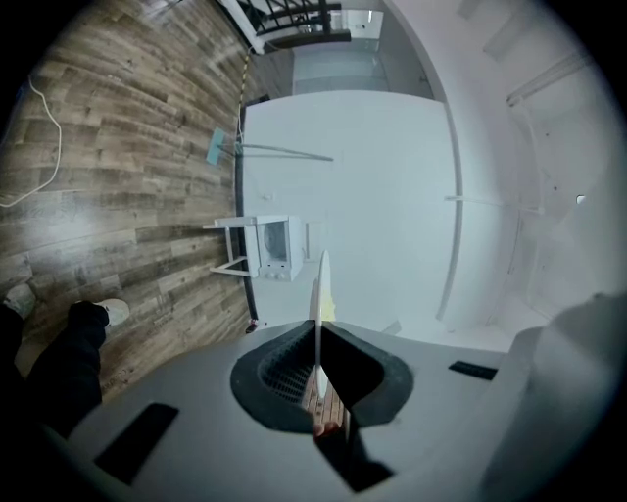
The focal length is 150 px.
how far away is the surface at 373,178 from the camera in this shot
Looks like 1.088 m.
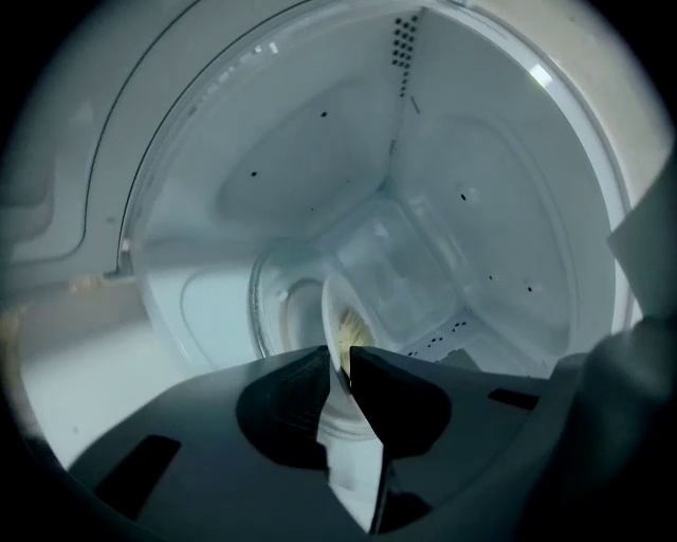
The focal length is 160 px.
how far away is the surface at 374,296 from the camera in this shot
Looks like 0.292 m.
